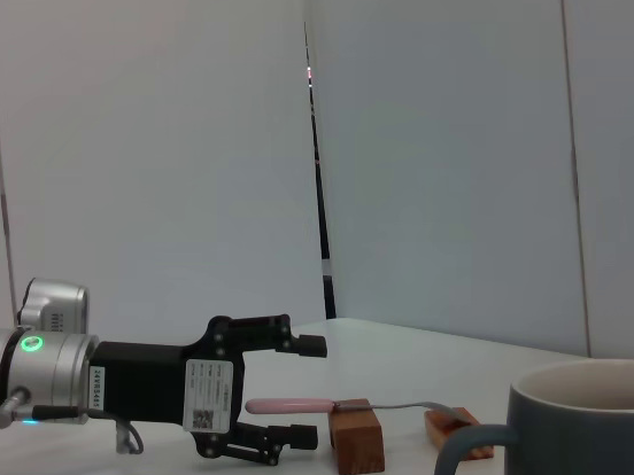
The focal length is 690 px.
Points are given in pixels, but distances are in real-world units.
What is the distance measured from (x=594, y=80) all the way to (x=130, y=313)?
1.888 ft

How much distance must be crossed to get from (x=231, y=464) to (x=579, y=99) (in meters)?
0.446

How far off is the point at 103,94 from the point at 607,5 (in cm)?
55.0

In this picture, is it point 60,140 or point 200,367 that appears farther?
point 60,140

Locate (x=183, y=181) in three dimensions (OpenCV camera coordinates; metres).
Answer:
(-0.170, -0.071, 0.881)

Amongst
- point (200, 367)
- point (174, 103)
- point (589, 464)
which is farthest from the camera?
point (174, 103)

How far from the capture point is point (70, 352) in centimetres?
43.6

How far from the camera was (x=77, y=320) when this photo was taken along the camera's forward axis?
470 mm

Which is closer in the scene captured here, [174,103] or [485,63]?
[485,63]

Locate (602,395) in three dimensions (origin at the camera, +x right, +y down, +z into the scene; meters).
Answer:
(0.120, 0.067, 0.299)

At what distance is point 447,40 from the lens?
30.18 inches

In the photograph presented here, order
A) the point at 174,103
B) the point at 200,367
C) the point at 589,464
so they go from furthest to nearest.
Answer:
the point at 174,103, the point at 200,367, the point at 589,464

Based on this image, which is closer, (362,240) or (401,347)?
(401,347)

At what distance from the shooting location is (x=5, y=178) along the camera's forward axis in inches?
30.47

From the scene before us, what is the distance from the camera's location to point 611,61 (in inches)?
24.31

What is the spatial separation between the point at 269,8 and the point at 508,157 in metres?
0.407

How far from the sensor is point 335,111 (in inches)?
37.21

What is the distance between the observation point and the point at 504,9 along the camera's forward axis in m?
0.700

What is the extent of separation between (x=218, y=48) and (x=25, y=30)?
0.232 m

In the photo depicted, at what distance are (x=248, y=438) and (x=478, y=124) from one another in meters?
0.438

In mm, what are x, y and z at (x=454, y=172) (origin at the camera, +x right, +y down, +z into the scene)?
(155, -73, 785)

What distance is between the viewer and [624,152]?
620 mm

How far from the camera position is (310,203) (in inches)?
38.59
